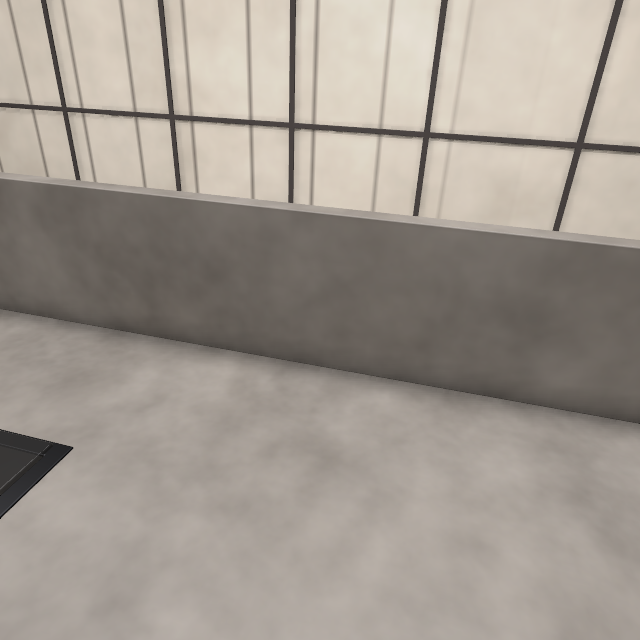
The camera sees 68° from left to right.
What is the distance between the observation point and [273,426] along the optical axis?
0.531 metres

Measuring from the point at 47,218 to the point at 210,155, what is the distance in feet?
3.725

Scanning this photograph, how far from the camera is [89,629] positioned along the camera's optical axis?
1.095 feet

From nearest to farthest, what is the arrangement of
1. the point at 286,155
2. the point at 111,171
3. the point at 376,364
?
the point at 376,364
the point at 286,155
the point at 111,171

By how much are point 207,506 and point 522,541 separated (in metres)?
0.279

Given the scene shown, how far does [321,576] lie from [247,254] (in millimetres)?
370

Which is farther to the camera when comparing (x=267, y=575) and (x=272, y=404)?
(x=272, y=404)

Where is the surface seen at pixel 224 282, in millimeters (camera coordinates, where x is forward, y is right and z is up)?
(620, -125, 49)

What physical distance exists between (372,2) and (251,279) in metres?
1.169

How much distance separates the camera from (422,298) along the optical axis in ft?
1.834

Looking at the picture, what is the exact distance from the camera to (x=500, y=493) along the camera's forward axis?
1.502ft

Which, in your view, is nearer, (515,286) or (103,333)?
(515,286)

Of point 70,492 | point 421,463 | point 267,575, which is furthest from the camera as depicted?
point 421,463

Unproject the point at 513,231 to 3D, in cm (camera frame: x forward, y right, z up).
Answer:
(50.7, 20.7, 9.5)

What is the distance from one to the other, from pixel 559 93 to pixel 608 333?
3.652ft

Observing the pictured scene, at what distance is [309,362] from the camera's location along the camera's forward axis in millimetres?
642

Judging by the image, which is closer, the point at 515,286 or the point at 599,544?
the point at 599,544

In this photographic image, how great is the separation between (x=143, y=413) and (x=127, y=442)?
0.157 feet

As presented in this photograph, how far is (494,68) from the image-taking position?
1.357 meters

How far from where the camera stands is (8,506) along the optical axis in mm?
420

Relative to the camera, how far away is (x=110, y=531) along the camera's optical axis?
0.404 metres

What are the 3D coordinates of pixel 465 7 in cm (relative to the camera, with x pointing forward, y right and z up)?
(131.2, 40.2, 86.4)

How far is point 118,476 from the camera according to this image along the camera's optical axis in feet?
1.502
